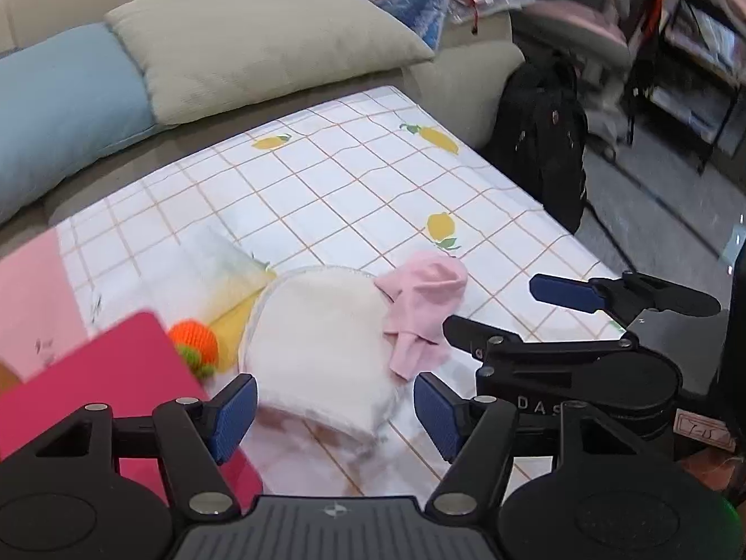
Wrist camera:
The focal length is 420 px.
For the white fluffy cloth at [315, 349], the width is 11.7cm.
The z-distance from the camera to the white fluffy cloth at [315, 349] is 32.5cm.
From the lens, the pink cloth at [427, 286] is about 31.6cm away.
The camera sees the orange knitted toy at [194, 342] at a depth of 28.6cm.
